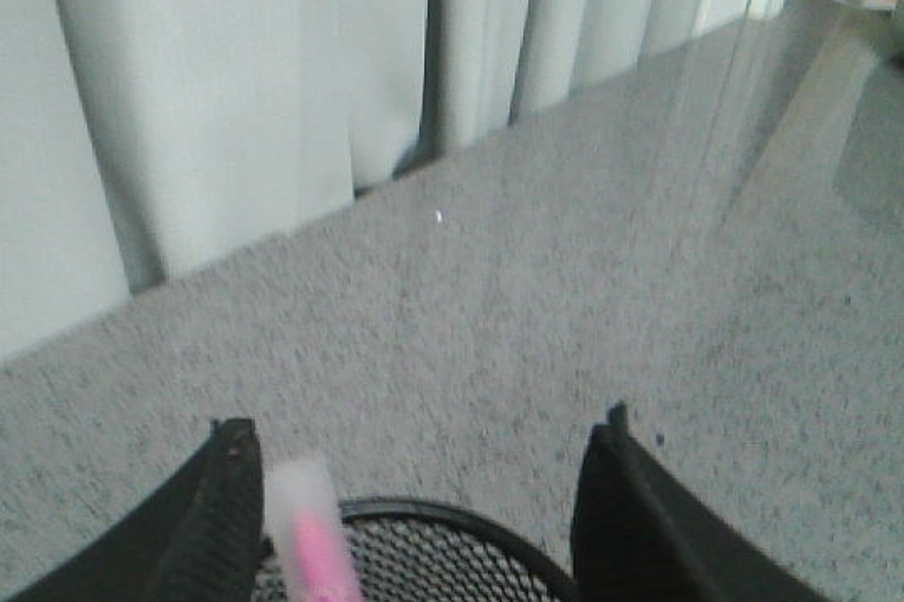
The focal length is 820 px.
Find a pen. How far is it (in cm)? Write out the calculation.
Location: (319, 569)
Edges: (285, 583), (353, 564)
Size in pixels = √((353 − 285)² + (583 − 564)²) = 71 px
Actual size ≈ 1.4 cm
Distance = focal length × actual size / size in pixels = 820 × 1.4 / 71 = 16.2 cm
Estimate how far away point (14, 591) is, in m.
0.260
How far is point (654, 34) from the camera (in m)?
0.768
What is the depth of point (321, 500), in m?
0.172
